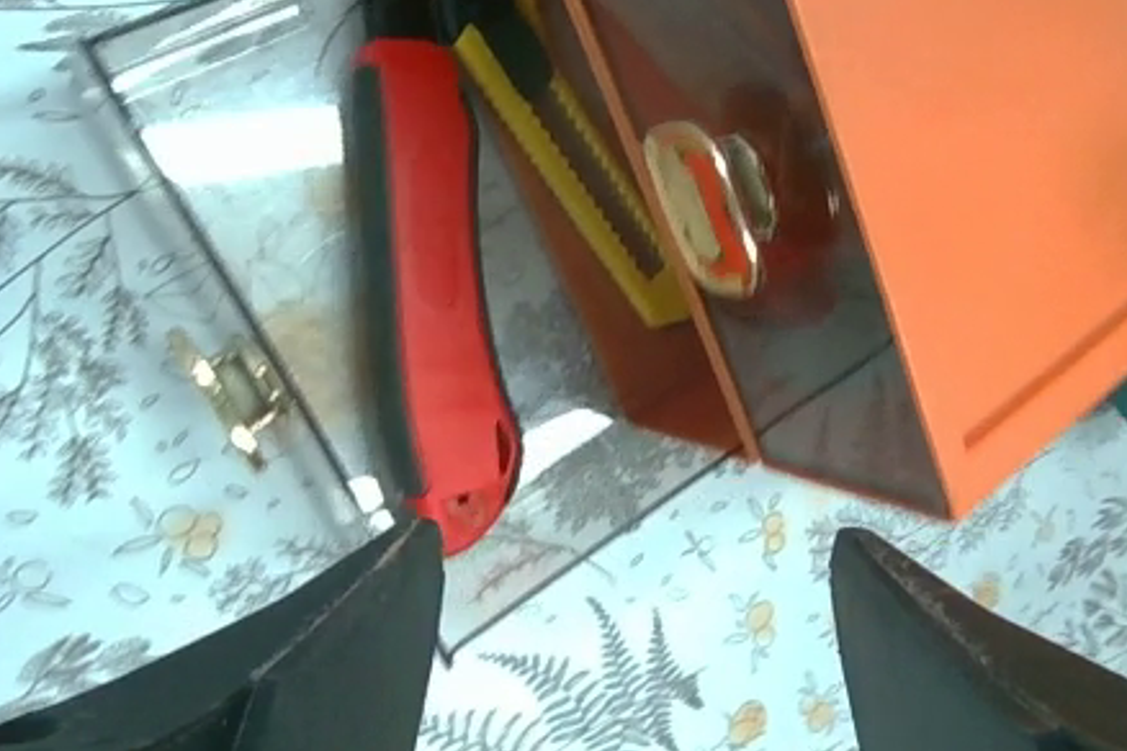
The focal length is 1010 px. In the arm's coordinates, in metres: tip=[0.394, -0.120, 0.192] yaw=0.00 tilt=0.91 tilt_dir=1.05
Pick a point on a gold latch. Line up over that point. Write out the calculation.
Gold latch: at (238, 379)
Where the gripper would land: (322, 428)
Offset right in the picture ≈ -0.027 m
Offset up in the picture ≈ 0.017 m
Picture right, in the arm's axes = (cos(yaw), sin(yaw)) = (cos(0.00), sin(0.00)) = (1.000, 0.000)
Picture up, in the arm's axes = (-sin(yaw), cos(yaw)) = (0.000, 1.000)
Move = offset right × picture right + offset up × picture up = -0.027 × (1.000, 0.000) + 0.017 × (0.000, 1.000) = (-0.027, 0.017) m
New position = tip + move = (0.394, -0.120) + (-0.027, 0.017) = (0.367, -0.103) m
Distance to move = √((-0.027)² + 0.017²) = 0.032 m
Lined up to begin with (within 0.02 m)? 0.032 ≥ 0.02, so no
